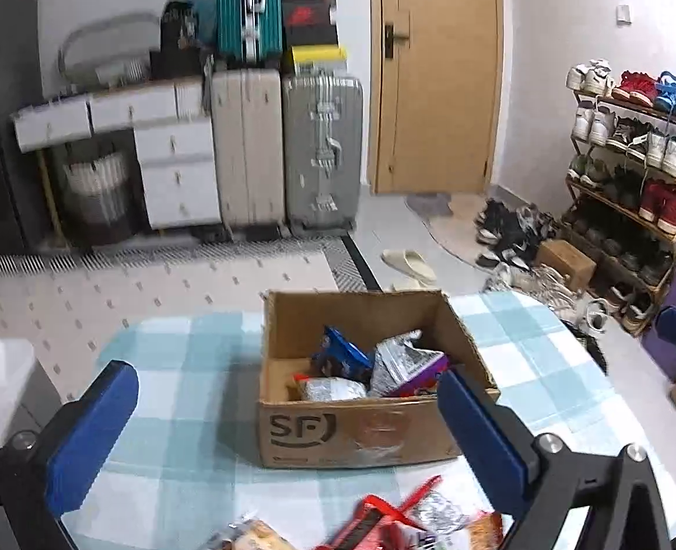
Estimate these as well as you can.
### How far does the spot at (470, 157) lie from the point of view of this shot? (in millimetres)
approximately 2707 millimetres

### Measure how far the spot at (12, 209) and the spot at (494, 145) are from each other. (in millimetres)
approximately 3568 millimetres

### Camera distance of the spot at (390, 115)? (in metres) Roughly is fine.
approximately 2.39 metres

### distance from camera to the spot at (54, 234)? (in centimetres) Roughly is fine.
approximately 172 centimetres

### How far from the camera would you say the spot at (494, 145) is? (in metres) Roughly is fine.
approximately 2.68 metres

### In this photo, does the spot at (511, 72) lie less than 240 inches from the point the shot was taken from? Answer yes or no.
yes

